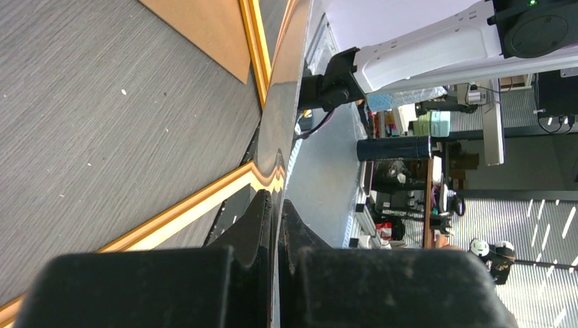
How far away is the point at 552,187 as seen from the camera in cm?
389.1

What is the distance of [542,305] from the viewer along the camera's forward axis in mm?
3665

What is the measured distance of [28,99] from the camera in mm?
237

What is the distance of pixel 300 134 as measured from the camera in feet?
2.075

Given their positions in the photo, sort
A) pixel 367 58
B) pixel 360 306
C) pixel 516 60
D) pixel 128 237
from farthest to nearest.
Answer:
pixel 516 60
pixel 367 58
pixel 128 237
pixel 360 306

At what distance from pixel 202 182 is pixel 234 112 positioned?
12.2 centimetres

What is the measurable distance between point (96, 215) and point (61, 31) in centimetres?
16.4

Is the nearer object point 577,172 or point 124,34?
point 124,34

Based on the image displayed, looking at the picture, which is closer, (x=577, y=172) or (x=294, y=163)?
(x=294, y=163)

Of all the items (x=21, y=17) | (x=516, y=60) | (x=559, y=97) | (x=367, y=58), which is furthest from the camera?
(x=559, y=97)

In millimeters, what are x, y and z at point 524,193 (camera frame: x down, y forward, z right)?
(378, 3956, 3000)

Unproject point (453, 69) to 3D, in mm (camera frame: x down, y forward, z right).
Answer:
(-236, 770, 409)

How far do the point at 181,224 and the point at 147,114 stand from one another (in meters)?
0.126

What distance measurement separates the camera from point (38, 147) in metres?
0.243

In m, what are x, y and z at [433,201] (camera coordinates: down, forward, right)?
(0.348, 2.885, 1.343)

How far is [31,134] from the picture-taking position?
0.783 ft

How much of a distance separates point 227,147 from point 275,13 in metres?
0.294

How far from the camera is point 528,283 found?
12.350 ft

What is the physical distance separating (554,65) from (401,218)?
11.347 ft

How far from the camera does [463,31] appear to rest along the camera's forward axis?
0.405 metres

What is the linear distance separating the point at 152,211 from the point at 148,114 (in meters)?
0.105

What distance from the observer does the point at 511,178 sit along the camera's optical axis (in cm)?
408.4

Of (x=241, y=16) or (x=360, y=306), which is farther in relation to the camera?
(x=241, y=16)
